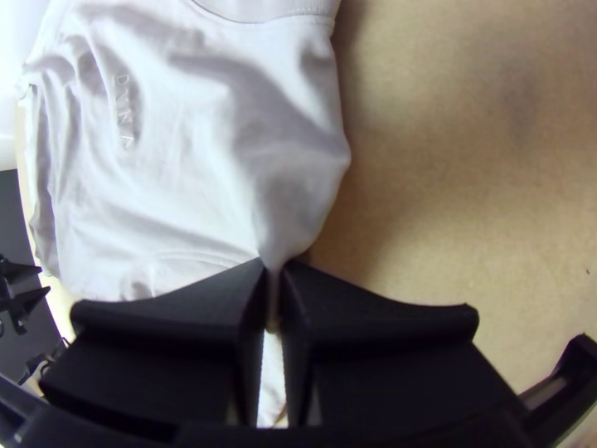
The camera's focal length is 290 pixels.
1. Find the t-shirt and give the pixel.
(192, 165)
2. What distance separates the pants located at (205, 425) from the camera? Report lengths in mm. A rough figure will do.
no pants in view
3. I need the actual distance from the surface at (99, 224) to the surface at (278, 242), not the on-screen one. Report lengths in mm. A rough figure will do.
184
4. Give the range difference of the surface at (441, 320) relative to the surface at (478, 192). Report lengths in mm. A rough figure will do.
-50
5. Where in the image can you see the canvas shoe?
canvas shoe not found
